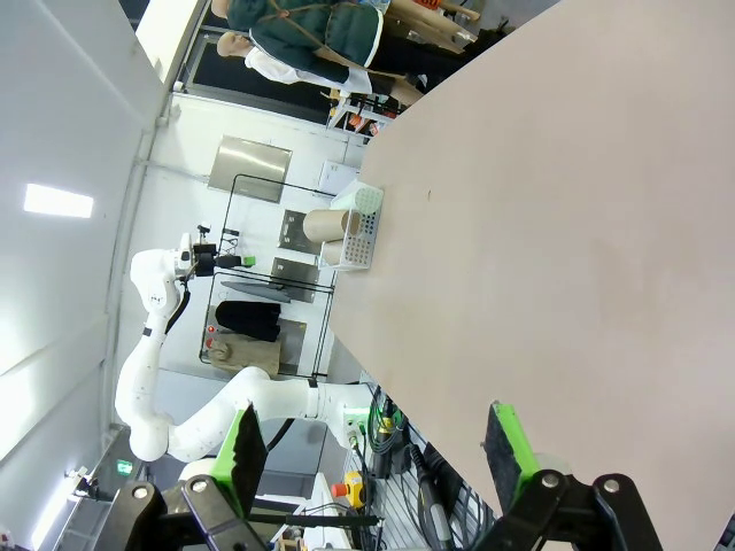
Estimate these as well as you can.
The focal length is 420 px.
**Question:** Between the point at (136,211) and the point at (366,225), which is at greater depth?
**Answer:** The point at (136,211)

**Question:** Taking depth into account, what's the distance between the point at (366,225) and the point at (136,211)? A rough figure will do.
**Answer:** 3.67 m

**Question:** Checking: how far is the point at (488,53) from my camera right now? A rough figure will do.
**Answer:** 0.57 m

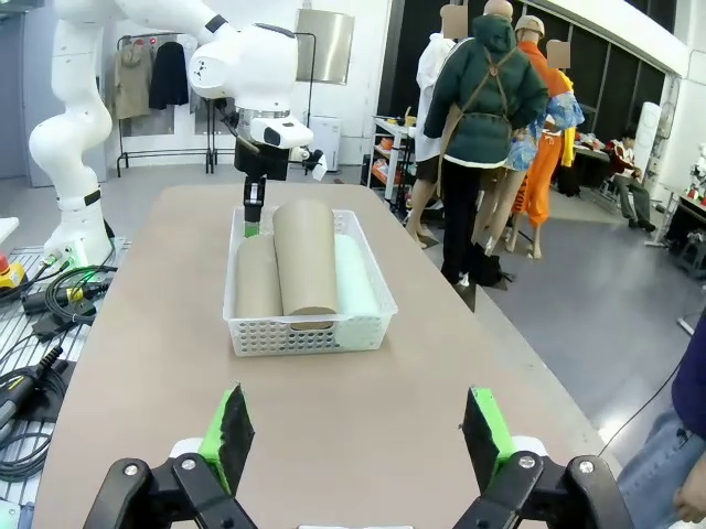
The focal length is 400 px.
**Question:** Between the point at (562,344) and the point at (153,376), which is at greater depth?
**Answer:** The point at (562,344)

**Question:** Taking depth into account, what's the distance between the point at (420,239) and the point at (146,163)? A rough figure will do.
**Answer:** 2.91 m

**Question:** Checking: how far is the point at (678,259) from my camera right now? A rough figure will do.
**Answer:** 3.46 m

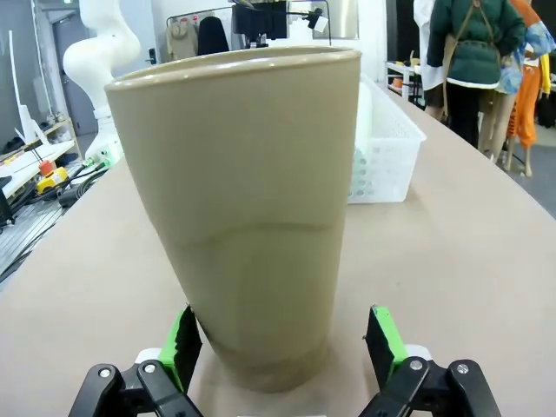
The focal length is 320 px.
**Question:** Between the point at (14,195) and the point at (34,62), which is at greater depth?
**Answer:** The point at (34,62)

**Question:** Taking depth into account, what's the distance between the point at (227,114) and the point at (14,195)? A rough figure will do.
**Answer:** 1.02 m

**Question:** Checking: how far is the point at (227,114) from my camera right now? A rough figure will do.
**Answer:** 0.07 m

